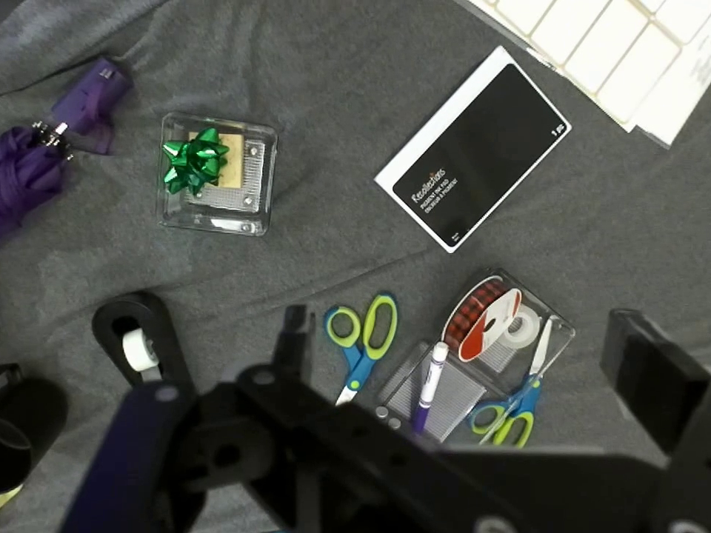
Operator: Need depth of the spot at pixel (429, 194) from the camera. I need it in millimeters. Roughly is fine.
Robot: 613 millimetres
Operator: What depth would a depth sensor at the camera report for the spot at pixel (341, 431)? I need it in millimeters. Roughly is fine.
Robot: 90 millimetres
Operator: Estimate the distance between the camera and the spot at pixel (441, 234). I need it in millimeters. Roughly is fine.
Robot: 627 millimetres
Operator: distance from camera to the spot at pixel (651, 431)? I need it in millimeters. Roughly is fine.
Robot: 135 millimetres
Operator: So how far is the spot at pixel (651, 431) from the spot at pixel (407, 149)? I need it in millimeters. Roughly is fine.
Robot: 495 millimetres
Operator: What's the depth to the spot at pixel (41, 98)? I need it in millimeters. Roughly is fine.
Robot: 548 millimetres
